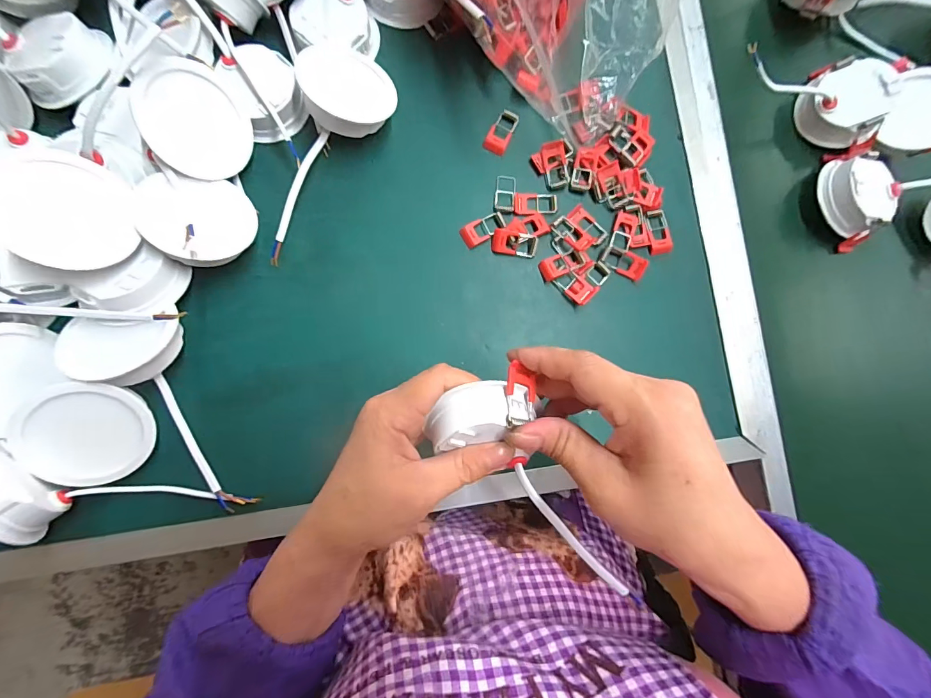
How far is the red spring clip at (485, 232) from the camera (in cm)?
32.2
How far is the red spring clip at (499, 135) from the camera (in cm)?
33.3
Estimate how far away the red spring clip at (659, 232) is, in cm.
33.4
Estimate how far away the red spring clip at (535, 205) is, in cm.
33.0
